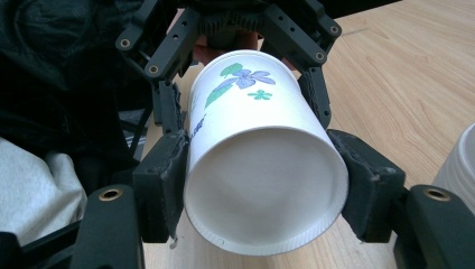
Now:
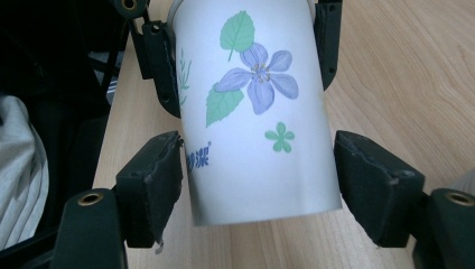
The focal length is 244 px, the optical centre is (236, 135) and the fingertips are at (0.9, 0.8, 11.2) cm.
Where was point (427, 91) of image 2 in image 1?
[397, 137]
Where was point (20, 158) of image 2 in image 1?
[72, 204]
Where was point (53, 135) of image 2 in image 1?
[93, 184]
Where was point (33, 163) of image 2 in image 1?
[79, 208]
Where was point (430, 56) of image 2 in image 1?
[398, 109]
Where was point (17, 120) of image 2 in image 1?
[69, 173]
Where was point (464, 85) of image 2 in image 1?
[425, 131]
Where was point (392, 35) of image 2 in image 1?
[367, 93]
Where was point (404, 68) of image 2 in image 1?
[378, 119]
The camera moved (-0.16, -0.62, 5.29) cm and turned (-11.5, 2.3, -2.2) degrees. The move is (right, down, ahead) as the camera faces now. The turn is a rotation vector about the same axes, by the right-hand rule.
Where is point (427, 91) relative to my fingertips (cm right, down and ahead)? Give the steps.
Same point in image 1: (397, 137)
Lens distortion: small
With the camera's turn undone = (397, 137) rotated by (11.5, -2.3, 2.2) degrees = (386, 94)
Parallax in x = 386 - 427 = -41 px
Pixels from centre = 386 - 236 = 150 px
Depth = (focal length * move right - pixels from centre * move ahead) / parallax = (244 * (-0.16) - 150 * 5.29) / (-41) = (-39.04 - 793.5) / (-41) = -832.54 / (-41) = 20.3 cm
Right of the camera: about 16.1 cm
Down from the camera: about -3.7 cm
From the fingertips = (right, down, depth) - fingertips = (16.1, -3.7, 20.3) - (0.9, 0.8, 11.2) = (15.2, -4.5, 9.1) cm
Between the fingers? no
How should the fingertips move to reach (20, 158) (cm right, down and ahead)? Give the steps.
Same point in image 1: (72, 204)
Lens distortion: small
With the camera's turn undone = (72, 204) rotated by (11.5, -2.3, 2.2) degrees = (62, 148)
Parallax in x = 62 - 20 = 42 px
Pixels from centre = 62 - 236 = -174 px
Depth = (focal length * move right - pixels from centre * move ahead) / parallax = (244 * (-0.16) - (-174) * 5.29) / 42 = (-39.04 - (-920.46)) / 42 = 881.42 / 42 = 21.0 cm
Right of the camera: about -18.8 cm
Down from the camera: about 2.0 cm
From the fingertips = (right, down, depth) - fingertips = (-18.8, 2.0, 21.0) - (0.9, 0.8, 11.2) = (-19.7, 1.2, 9.8) cm
Between the fingers? no
